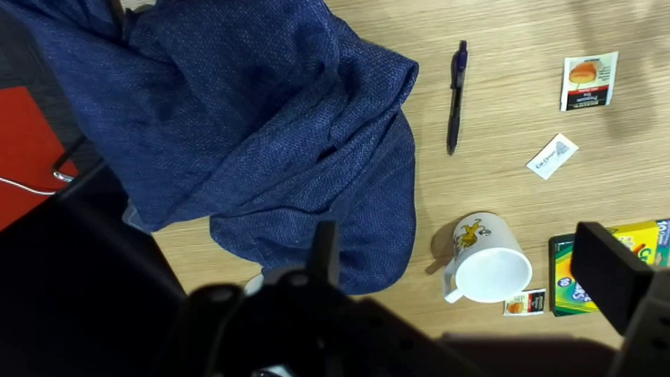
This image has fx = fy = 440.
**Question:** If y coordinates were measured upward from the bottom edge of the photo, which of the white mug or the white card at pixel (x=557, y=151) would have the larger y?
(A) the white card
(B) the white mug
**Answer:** (A)

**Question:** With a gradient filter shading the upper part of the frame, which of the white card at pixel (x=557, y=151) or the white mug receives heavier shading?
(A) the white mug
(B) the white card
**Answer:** (B)

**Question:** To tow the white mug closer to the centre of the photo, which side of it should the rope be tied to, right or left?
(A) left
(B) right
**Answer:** (A)

